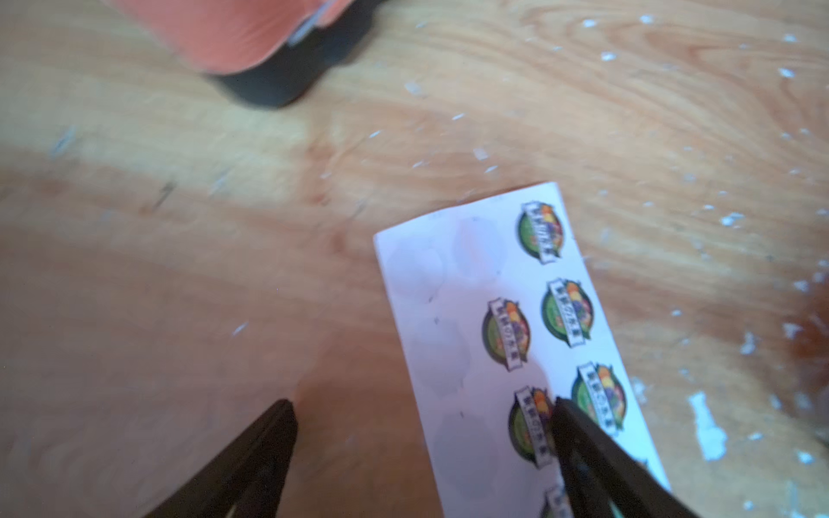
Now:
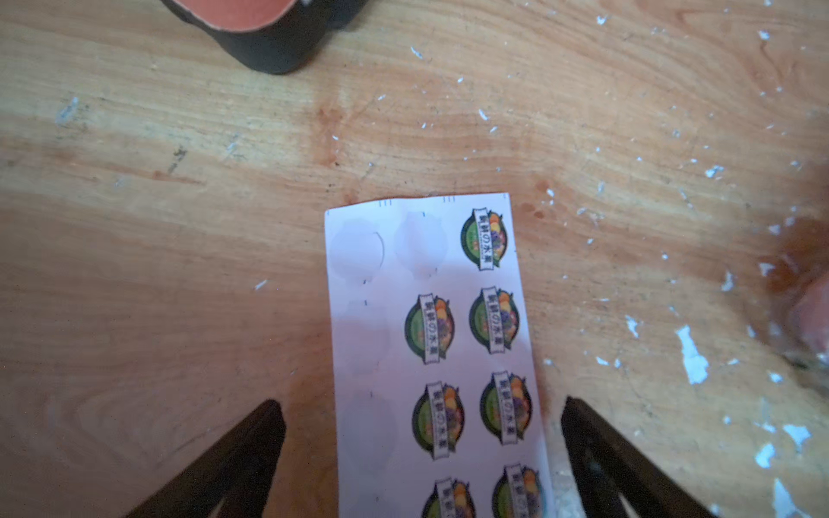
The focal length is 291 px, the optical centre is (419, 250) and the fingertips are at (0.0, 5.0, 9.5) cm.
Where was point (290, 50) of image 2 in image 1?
[283, 86]
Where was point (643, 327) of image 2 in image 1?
[651, 391]
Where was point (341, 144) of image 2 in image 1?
[330, 183]
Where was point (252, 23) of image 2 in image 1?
[236, 63]
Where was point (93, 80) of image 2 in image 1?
[86, 114]
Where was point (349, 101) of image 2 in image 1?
[341, 138]
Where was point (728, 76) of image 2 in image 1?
[746, 116]
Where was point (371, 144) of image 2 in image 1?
[361, 183]
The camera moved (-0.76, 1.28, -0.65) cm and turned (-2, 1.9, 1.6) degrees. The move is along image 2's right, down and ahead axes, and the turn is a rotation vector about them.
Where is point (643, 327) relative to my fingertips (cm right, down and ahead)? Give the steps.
In image 1: (651, 391)
Lens distortion: small
With the camera's turn undone = (651, 391) rotated by (2, -1.9, -1.6) degrees = (636, 369)
Parallax in y = 369 - 327 = 42 px
Pixels from centre = 369 - 250 = 119 px
Depth = (focal length × move down - pixels from centre × move ahead) / parallax = (291 × 1.28 - 119 × (-0.65)) / 42 = (372.48 - (-77.35)) / 42 = 449.83 / 42 = 10.7 cm
Right of the camera = (x - centre x) × depth / focal length = (643 - 419) × 10.7 / 291 = 8.2 cm
Down from the camera = (y - centre y) × depth / focal length = (327 - 250) × 10.7 / 291 = 2.8 cm
From the fingertips = (right, down, depth) - fingertips = (8.2, 2.8, 10.7) - (0.0, 5.0, 9.5) = (8.2, -2.2, 1.2) cm
Would closing now pinch that exact spot? no
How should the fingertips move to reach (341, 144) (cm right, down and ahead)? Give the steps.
In image 1: (330, 183)
Lens distortion: small, but non-square pixels can throw off triangulation
Depth by eye ≈ 11.9 cm
Right of the camera ≈ -3.2 cm
Down from the camera ≈ -4.1 cm
From the fingertips = (right, down, depth) - fingertips = (-3.2, -4.1, 11.9) - (0.0, 5.0, 9.5) = (-3.2, -9.1, 2.4) cm
Would closing now pinch that exact spot? no
